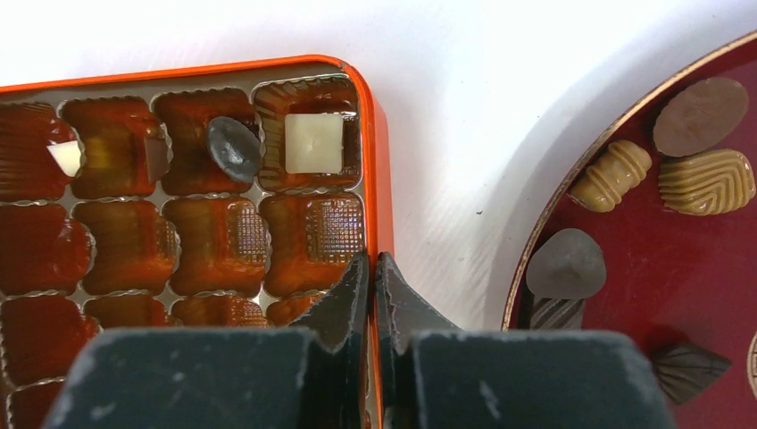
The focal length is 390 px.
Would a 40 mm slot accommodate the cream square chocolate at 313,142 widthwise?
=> yes
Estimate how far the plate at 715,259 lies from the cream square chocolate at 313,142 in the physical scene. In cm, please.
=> 18.9
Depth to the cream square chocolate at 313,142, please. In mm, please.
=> 164
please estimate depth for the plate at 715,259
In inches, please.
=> 6.9
